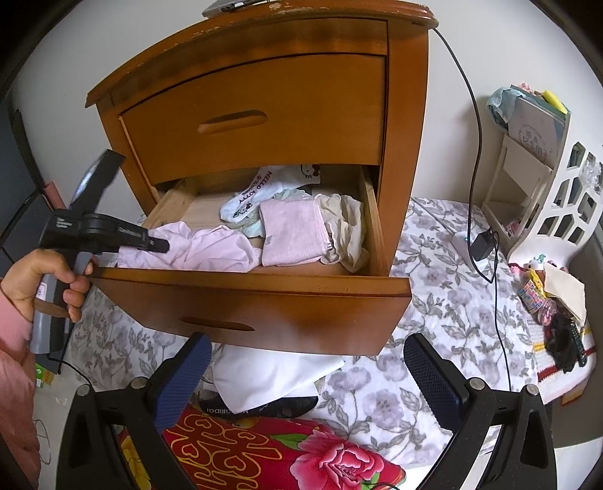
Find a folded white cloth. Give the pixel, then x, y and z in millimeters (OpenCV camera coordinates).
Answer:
(271,377), at (-47, 158, 296)

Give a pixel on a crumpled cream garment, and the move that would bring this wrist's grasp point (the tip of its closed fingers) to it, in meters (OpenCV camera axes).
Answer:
(347,234), offset (0.051, -0.075, 0.155)

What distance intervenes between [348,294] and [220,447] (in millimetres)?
214

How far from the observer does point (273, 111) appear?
230 millimetres

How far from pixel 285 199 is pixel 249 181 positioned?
6.17 inches

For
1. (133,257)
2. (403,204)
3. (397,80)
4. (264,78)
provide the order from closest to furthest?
(397,80), (264,78), (133,257), (403,204)

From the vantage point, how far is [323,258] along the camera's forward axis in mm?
307

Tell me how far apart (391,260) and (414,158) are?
0.196 m

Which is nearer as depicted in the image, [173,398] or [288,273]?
[173,398]

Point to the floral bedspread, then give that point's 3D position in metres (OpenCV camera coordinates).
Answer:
(445, 320), at (0.282, 0.113, 0.398)

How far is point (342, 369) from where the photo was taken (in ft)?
1.215

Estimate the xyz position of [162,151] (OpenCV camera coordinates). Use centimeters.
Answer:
(-21.9, -17.3, 27.2)

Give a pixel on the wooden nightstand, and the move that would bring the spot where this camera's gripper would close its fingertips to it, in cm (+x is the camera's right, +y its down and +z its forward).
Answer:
(264, 94), offset (-4.9, -23.5, 8.4)

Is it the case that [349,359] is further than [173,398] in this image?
Yes

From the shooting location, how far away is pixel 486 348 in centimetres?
34.2

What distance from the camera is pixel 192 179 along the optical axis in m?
0.423

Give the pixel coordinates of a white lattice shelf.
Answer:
[558, 211]

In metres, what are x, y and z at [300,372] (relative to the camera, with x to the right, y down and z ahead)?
(-0.007, 0.154, 0.307)

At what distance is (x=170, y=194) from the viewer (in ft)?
1.190

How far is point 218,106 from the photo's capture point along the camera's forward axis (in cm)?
22.4

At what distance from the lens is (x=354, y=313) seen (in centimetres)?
18.1

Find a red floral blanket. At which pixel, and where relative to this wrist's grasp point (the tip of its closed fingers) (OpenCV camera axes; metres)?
[286, 452], offset (-0.021, 0.166, 0.060)

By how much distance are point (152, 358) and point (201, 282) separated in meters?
0.382
